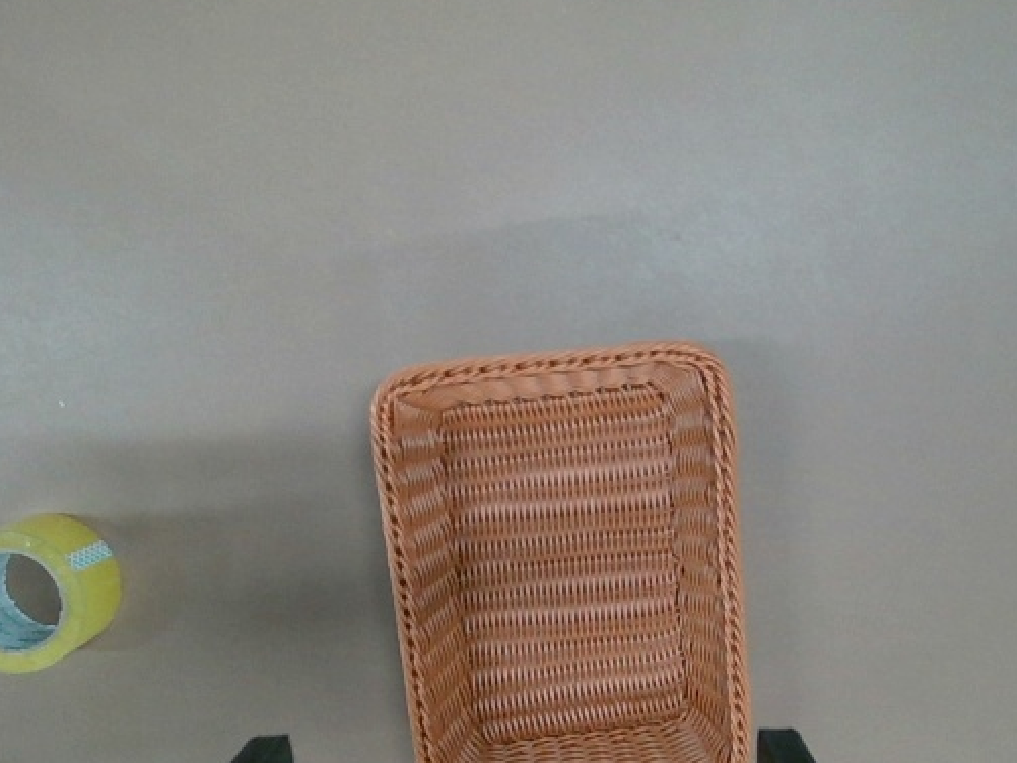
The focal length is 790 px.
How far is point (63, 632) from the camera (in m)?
0.56
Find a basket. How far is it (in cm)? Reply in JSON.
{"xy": [559, 488], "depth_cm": 59.6}
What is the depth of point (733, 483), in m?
0.54
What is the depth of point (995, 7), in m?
0.54
